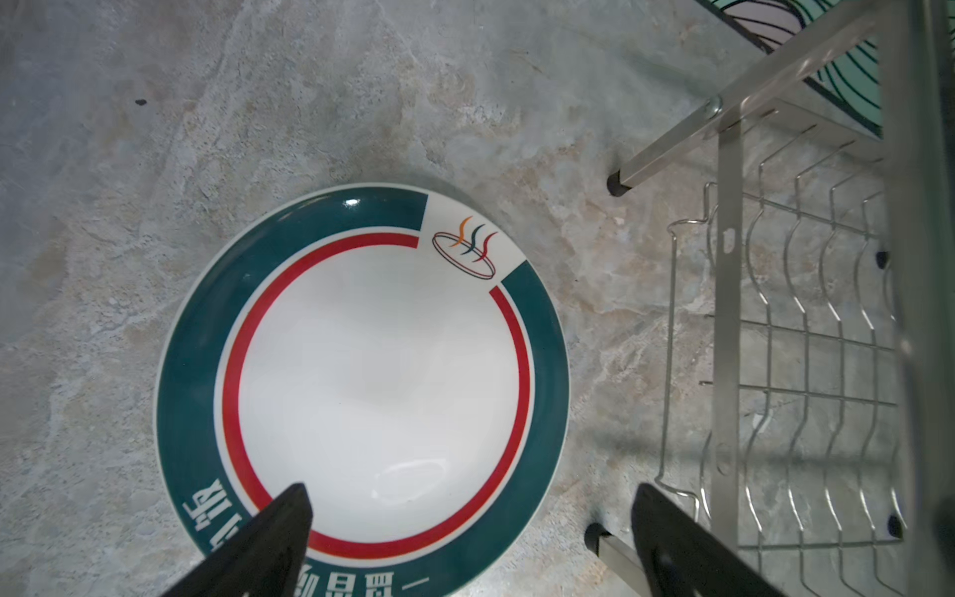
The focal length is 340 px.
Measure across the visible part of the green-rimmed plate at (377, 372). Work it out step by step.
Real span ≈ 19.7 cm
Opposite edges: (156, 390), (568, 390)
Span in pixels = 568 − 156 = 412 px
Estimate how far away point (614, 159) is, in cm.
25.1
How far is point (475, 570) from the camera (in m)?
0.171
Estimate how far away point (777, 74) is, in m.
0.147
